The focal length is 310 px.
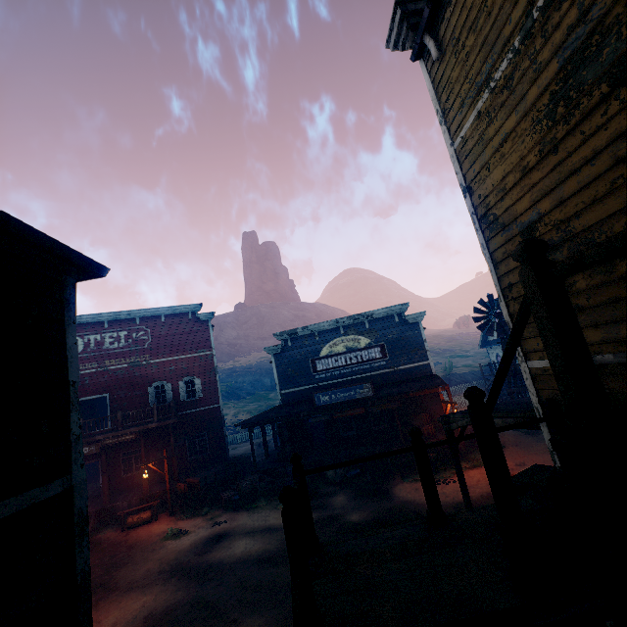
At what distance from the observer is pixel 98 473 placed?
1072 inches

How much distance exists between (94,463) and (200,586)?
1052 inches

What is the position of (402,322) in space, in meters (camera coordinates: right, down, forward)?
(5.70, 0.60, 20.16)

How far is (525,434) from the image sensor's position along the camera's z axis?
17.6 meters

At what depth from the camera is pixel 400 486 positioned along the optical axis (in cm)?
1420

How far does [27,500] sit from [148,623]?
9.61 metres

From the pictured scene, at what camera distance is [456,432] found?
57.2 feet

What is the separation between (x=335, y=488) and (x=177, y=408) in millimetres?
12916

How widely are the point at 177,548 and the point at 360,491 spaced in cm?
800

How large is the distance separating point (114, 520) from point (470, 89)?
2327 cm

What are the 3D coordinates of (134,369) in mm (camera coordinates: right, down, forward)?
(-12645, 3984, 22172)

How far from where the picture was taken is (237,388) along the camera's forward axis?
57.7m

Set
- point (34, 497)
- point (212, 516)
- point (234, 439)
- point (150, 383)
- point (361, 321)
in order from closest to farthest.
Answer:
point (34, 497) → point (212, 516) → point (361, 321) → point (150, 383) → point (234, 439)

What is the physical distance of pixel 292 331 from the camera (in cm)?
2097

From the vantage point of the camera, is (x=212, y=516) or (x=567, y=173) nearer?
(x=567, y=173)

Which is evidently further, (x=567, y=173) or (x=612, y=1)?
(x=567, y=173)

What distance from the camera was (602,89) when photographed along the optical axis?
10.1 ft

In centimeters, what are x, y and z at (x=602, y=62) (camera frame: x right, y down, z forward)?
(280, -244, 304)

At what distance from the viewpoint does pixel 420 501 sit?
12336 millimetres

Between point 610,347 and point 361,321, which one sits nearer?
point 610,347

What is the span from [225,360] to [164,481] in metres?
53.1

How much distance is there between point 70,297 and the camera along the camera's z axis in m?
3.23

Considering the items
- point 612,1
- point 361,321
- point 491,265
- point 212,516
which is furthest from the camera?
point 361,321
